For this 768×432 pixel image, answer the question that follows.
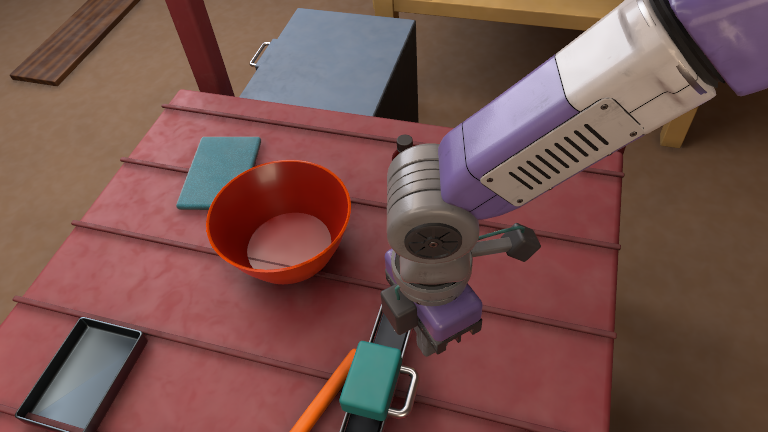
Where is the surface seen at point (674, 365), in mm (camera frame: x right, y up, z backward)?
(745, -383, -1526)

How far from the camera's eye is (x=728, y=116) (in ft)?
6.840

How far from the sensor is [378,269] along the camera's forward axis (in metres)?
0.952

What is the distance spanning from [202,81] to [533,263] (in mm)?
899

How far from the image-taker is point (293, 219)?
1.019m

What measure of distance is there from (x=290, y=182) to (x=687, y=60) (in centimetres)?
76.1

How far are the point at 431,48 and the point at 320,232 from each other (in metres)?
1.645

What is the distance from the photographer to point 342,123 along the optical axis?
117.8 centimetres

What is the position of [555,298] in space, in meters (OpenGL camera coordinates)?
(0.259, -0.124, -0.898)

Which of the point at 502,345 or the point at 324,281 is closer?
the point at 502,345

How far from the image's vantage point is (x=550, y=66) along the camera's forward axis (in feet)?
1.215

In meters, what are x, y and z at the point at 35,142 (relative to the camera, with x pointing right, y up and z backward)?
(-1.309, 0.276, -2.237)

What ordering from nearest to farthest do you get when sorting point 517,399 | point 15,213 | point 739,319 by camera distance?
point 517,399
point 739,319
point 15,213

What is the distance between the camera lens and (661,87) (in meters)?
0.327

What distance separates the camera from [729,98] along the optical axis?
2.143 m

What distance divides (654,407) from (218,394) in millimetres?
1115

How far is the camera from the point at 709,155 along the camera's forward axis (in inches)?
77.75

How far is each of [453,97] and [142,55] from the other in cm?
135.3

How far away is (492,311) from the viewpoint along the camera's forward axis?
883mm

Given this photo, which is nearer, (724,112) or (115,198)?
(115,198)

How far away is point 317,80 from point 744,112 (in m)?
1.545

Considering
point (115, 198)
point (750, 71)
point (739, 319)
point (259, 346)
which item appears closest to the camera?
point (750, 71)

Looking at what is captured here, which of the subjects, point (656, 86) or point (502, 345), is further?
point (502, 345)
